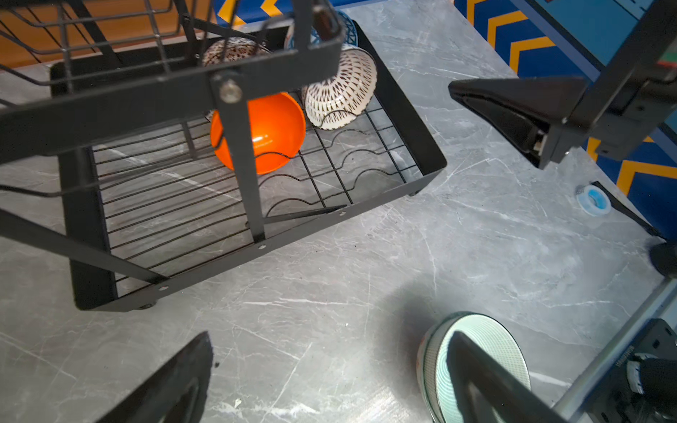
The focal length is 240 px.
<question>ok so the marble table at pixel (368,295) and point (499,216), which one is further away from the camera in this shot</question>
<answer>Point (499,216)</answer>
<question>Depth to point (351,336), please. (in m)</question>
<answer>0.296 meters</answer>
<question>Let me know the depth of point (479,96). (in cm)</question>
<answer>16.4 centimeters</answer>
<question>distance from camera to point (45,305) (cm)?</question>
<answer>24.8 centimeters</answer>
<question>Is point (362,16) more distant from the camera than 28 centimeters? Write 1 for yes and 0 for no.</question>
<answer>1</answer>
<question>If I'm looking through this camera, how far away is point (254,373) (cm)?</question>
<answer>26.4 centimeters</answer>
